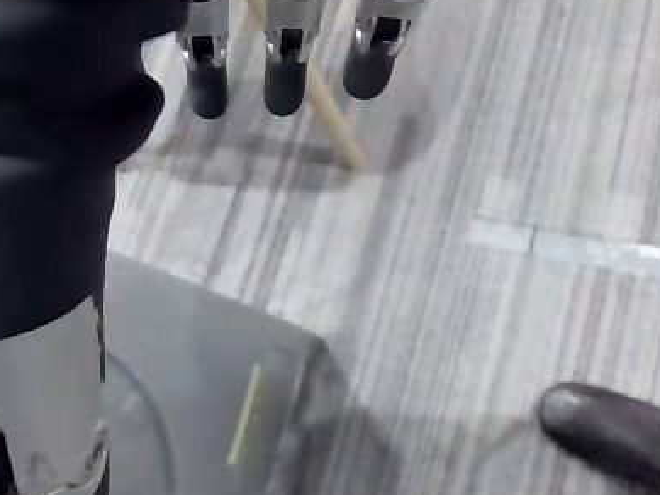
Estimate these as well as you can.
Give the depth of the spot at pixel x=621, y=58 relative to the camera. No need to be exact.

62 centimeters

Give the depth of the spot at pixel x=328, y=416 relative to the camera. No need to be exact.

60 centimeters

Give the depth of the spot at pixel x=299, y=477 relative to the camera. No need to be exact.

60 centimeters

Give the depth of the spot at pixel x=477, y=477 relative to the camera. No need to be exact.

55 centimeters

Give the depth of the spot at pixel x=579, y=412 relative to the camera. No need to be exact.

53 centimeters

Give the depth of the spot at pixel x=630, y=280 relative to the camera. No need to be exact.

56 centimeters

